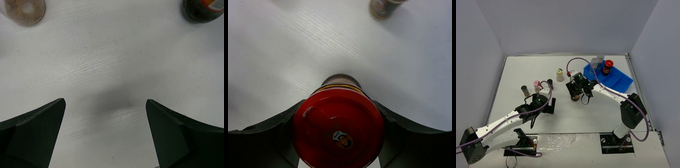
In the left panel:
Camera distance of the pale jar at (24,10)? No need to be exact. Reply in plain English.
Maybe 206 mm.

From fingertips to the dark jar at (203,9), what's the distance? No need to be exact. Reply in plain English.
approx 198 mm

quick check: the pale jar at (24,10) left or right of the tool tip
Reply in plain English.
The answer is left.

